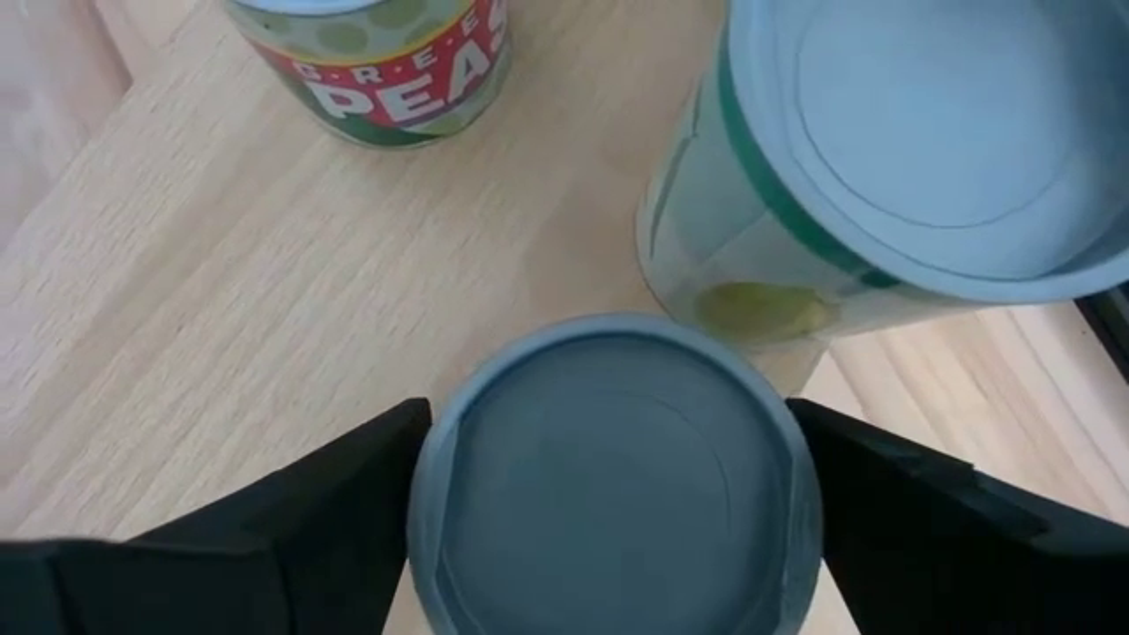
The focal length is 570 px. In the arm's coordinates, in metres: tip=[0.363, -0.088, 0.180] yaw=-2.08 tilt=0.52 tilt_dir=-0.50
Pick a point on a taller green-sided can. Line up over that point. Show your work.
Taller green-sided can: at (882, 168)
Where the gripper would land: (615, 418)
Error right in the picture ≈ 0.032 m
Error up in the picture ≈ 0.033 m
Picture right, in the arm's axes = (cos(yaw), sin(yaw)) = (cos(-2.08), sin(-2.08)) = (-0.487, -0.873)
Picture up, in the arm's axes = (-sin(yaw), cos(yaw)) = (0.873, -0.487)
Move = error right × picture right + error up × picture up = 0.032 × (-0.487, -0.873) + 0.033 × (0.873, -0.487) = (0.013, -0.044) m
Goal = tip + move = (0.363, -0.088) + (0.013, -0.044) = (0.376, -0.132) m
Distance to move = √(0.013² + (-0.044)²) = 0.046 m
Lined up before moving (within 0.02 m)? 0.046 ≥ 0.02, so no
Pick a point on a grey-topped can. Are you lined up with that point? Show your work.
Grey-topped can: at (609, 475)
Where the gripper would land: (615, 418)
Error right in the picture ≈ -0.002 m
Error up in the picture ≈ -0.009 m
Picture right, in the arm's axes = (cos(yaw), sin(yaw)) = (cos(-2.08), sin(-2.08)) = (-0.487, -0.873)
Picture up, in the arm's axes = (-sin(yaw), cos(yaw)) = (0.873, -0.487)
Move = error right × picture right + error up × picture up = -0.002 × (-0.487, -0.873) + (-0.009) × (0.873, -0.487) = (-0.007, 0.006) m
Goal = tip + move = (0.363, -0.088) + (-0.007, 0.006) = (0.356, -0.082) m
Distance to move = √((-0.007)² + 0.006²) = 0.009 m
Lined up (within 0.02 m)? 0.009 < 0.02, so yes
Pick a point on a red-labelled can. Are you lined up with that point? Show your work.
Red-labelled can: at (380, 62)
Where the gripper would land: (615, 418)
Error right in the picture ≈ -0.047 m
Error up in the picture ≈ 0.071 m
Picture right, in the arm's axes = (cos(yaw), sin(yaw)) = (cos(-2.08), sin(-2.08)) = (-0.487, -0.873)
Picture up, in the arm's axes = (-sin(yaw), cos(yaw)) = (0.873, -0.487)
Move = error right × picture right + error up × picture up = -0.047 × (-0.487, -0.873) + 0.071 × (0.873, -0.487) = (0.085, 0.006) m
Goal = tip + move = (0.363, -0.088) + (0.085, 0.006) = (0.448, -0.082) m
Distance to move = √(0.085² + 0.006²) = 0.085 m
Lined up (within 0.02 m)? 0.085 ≥ 0.02, so no
